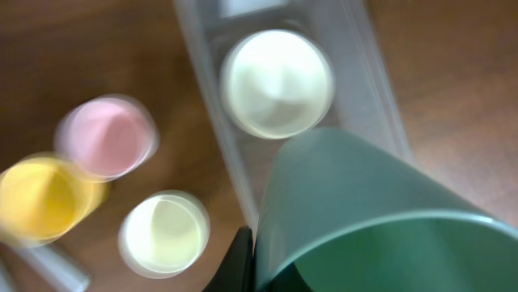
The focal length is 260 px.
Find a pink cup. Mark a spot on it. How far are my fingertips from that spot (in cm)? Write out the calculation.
Where the fingertips would meet: pixel (257, 239), depth: about 9.5 cm
Pink cup: pixel (108, 137), depth: about 26.7 cm
Ahead = object depth - fingertip depth = 26.7 - 9.5 = 17.2 cm
Right of the fingertips: about -15.4 cm
Down from the fingertips: about -4.3 cm
Distance = sqrt(ahead^2 + right^2 + down^2) = sqrt(17.2^2 + (-15.4)^2 + (-4.3)^2) = 23.5 cm
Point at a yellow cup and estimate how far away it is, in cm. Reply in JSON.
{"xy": [36, 199], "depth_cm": 25.8}
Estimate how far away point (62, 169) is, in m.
0.247
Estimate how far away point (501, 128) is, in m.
0.424
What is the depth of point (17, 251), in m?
0.310
